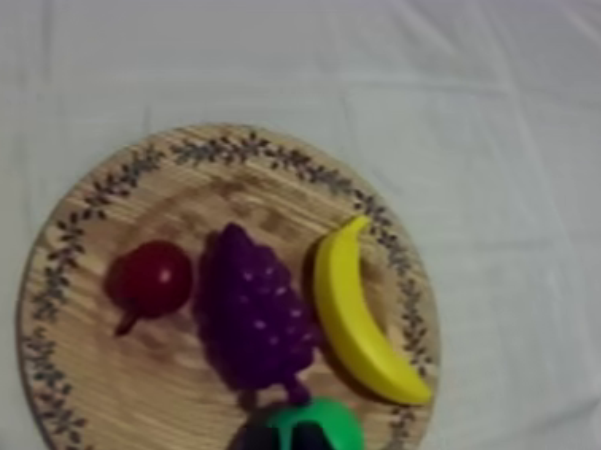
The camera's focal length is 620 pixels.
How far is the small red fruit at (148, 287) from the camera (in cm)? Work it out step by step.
Real size ≈ 4.7 cm
Edge pixels: (131, 251), (162, 316)
Apparent size = √((162 − 131)² + (316 − 251)²) = 72 px
Depth = focal length × real size / apparent size = 620 × 4.7 / 72 = 40.5 cm
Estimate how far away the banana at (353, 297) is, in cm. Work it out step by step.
Real size ≈ 13.4 cm
Edge pixels: (331, 235), (392, 402)
Apparent size = √((392 − 331)² + (402 − 235)²) = 178 px
Depth = focal length × real size / apparent size = 620 × 13.4 / 178 = 46.7 cm
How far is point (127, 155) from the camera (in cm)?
44.4
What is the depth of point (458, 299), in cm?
53.5
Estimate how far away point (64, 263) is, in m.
0.408
